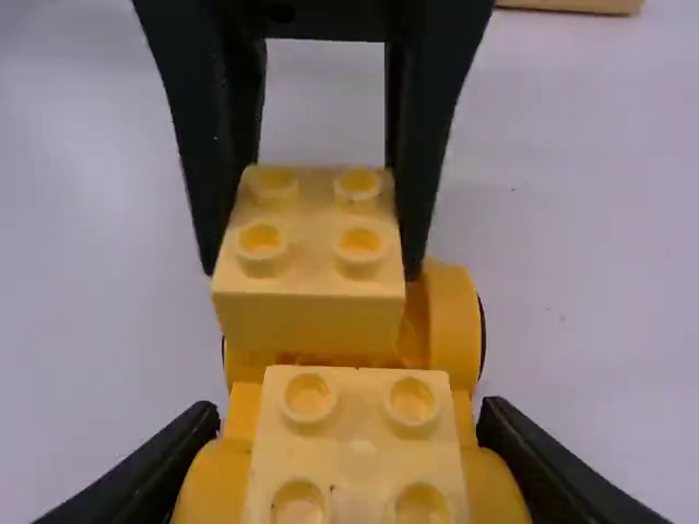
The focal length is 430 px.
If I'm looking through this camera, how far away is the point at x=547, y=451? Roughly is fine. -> Around 7 cm
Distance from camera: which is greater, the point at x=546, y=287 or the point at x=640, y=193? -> The point at x=640, y=193
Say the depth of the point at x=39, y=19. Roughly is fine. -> Around 29 cm
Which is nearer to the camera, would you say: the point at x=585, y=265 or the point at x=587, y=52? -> The point at x=585, y=265
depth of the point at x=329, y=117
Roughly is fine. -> Around 21 cm
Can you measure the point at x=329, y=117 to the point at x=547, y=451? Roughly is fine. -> Around 19 cm
